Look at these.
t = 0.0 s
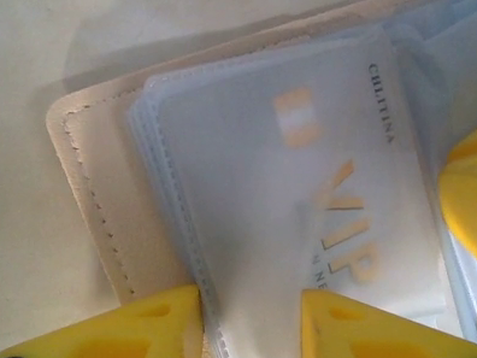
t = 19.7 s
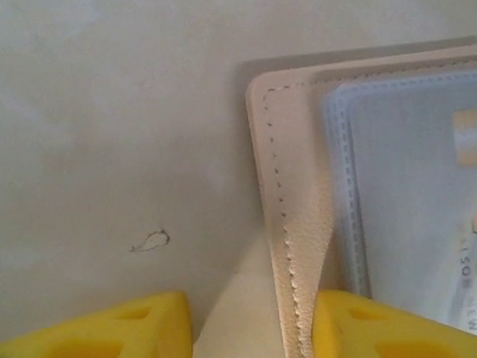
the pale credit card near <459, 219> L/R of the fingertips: Right
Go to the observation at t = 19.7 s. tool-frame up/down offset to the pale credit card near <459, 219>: 0.015 metres up
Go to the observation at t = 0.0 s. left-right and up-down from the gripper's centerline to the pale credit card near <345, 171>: 0.020 metres to the right, 0.021 metres up
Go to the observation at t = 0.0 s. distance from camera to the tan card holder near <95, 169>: 0.094 metres
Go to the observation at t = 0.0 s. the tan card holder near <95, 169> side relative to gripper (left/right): Left
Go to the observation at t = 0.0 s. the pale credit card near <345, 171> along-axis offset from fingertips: 0.019 metres
